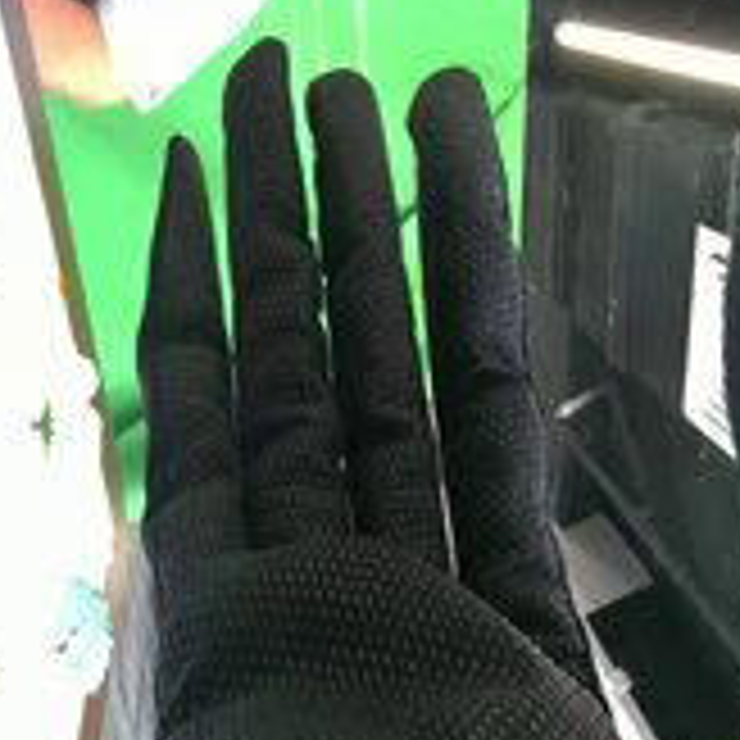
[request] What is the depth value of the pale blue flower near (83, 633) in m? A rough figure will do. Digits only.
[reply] 0.3
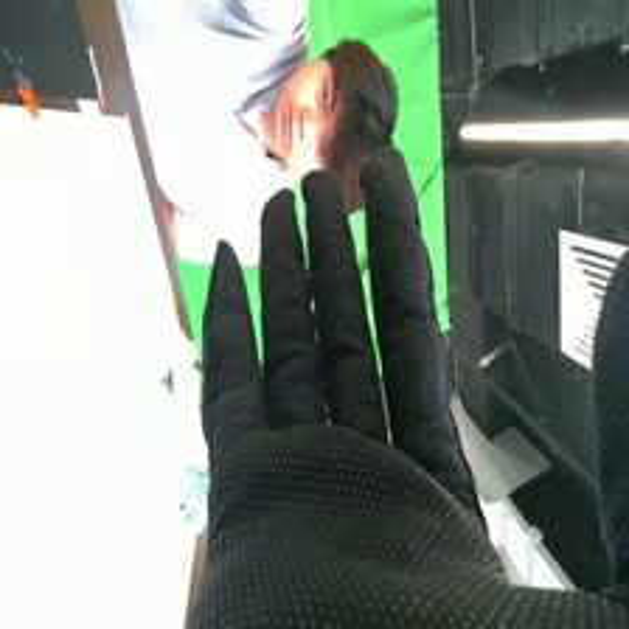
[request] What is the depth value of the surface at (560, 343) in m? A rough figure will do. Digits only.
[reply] 2.0
